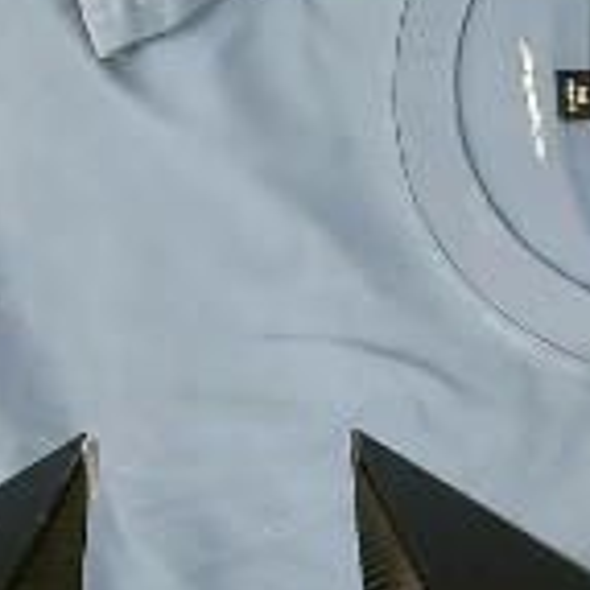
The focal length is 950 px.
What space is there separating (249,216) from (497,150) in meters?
0.092

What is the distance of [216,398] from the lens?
1.210 ft

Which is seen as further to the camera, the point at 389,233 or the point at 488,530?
the point at 389,233

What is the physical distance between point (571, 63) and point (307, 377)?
13.9 centimetres

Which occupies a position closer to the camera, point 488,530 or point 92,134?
point 488,530

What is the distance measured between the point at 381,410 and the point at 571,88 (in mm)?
125

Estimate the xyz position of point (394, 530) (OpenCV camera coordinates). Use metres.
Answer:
(0.016, 0.038, 0.153)

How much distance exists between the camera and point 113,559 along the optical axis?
383 mm

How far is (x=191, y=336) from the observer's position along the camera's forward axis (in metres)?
0.373

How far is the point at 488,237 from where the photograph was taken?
0.336 meters

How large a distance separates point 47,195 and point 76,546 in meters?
0.267

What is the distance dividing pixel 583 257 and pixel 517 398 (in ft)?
0.168

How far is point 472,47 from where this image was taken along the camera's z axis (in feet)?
1.111

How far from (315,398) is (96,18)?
0.576 ft

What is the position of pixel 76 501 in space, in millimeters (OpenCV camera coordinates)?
(-35, 33, 147)

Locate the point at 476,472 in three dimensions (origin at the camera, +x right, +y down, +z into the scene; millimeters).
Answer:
(62, 62, 337)

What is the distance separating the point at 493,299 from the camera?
0.335 meters

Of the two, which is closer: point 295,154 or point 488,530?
point 488,530

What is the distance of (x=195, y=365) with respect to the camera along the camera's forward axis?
37.2 cm

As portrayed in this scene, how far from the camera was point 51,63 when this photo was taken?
0.395 meters

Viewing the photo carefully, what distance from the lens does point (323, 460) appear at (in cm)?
35.4
